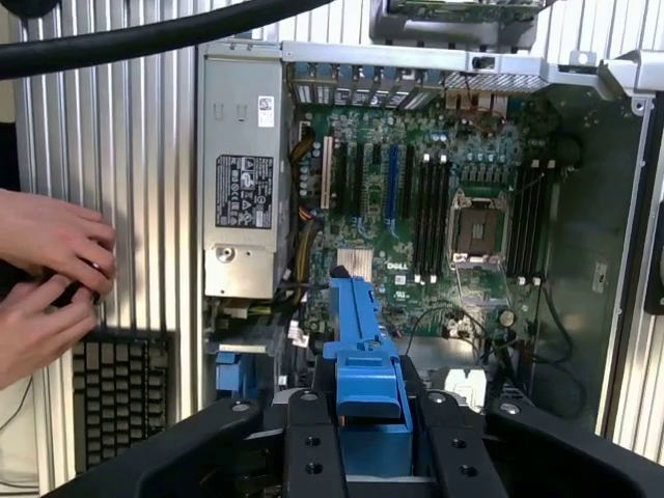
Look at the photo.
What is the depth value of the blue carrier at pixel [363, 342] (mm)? 143 mm
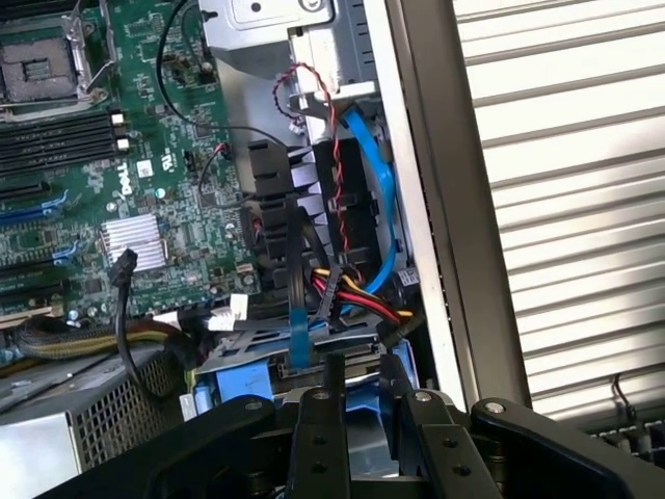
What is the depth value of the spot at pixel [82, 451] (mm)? 201 mm
